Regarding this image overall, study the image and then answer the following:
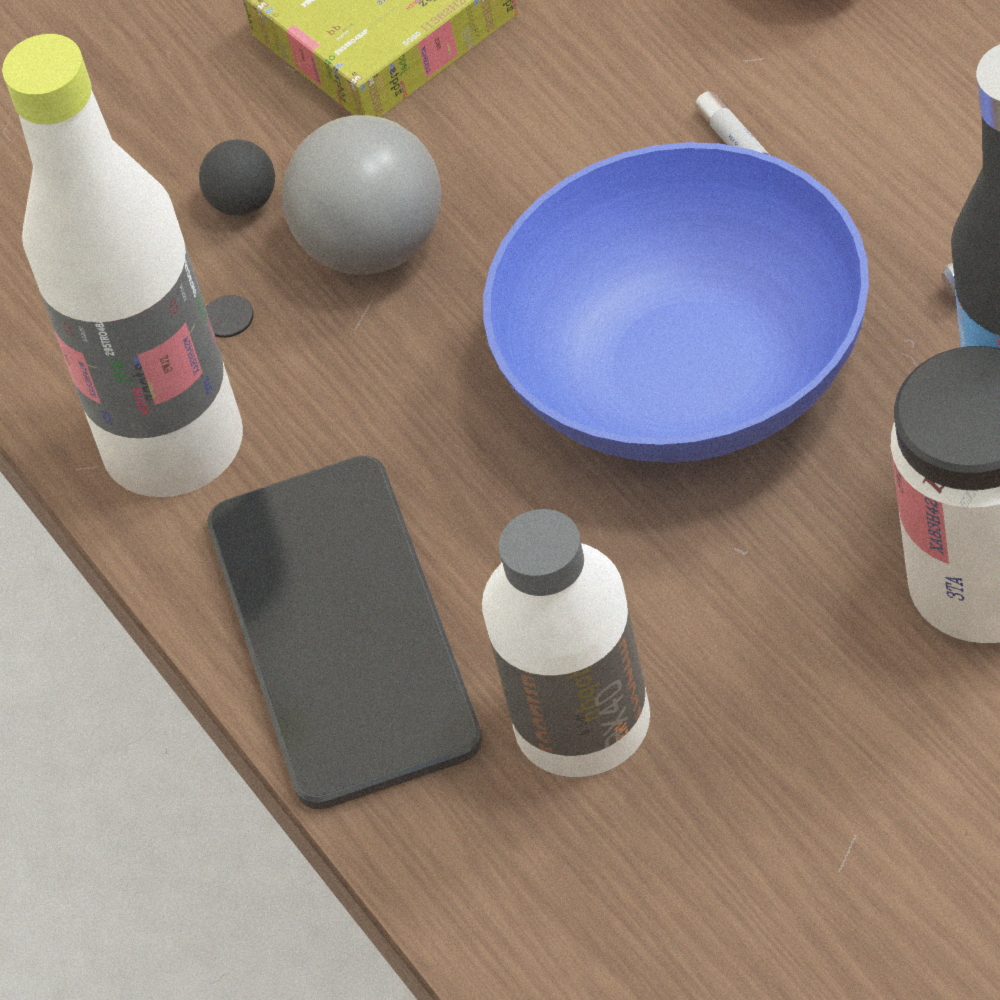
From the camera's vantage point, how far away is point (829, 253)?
1.745 m

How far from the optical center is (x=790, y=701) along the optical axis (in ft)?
5.422

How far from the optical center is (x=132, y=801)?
243.7cm

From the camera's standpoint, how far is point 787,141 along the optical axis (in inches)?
71.75

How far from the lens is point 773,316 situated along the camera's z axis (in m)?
1.760

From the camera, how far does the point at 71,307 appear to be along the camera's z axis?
5.459 feet

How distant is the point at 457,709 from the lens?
5.457 ft

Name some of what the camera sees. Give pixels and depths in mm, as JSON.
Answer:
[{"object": "ball", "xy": [361, 194], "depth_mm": 1762}, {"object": "bottle", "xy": [118, 286], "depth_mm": 1652}]

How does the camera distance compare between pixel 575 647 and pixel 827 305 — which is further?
pixel 827 305

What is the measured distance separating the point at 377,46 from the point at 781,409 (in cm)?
29.1

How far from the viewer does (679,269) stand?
1780 millimetres

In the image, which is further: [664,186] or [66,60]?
[664,186]

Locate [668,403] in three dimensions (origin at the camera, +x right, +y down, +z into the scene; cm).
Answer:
(6.9, -3.9, 174.3)

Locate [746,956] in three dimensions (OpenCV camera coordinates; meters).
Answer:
(0.091, 0.169, 1.588)

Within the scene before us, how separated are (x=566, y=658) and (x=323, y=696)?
0.134 m

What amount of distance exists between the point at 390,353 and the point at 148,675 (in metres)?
0.739

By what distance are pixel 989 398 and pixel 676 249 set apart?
0.236 metres

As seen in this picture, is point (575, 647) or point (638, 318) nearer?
point (575, 647)
